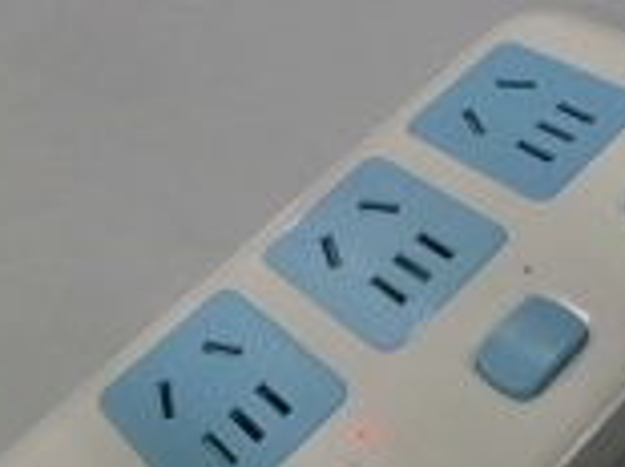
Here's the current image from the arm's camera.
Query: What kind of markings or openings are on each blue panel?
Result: Each blue panel has several narrow dark slots in it.
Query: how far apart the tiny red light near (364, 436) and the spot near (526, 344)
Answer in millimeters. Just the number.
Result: 31
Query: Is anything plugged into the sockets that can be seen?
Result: No, the sockets in view are all empty.
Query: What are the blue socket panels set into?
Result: The blue socket panels are set into a whitish power strip.
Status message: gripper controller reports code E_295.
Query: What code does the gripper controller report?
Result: The gripper controller reports code E_295.
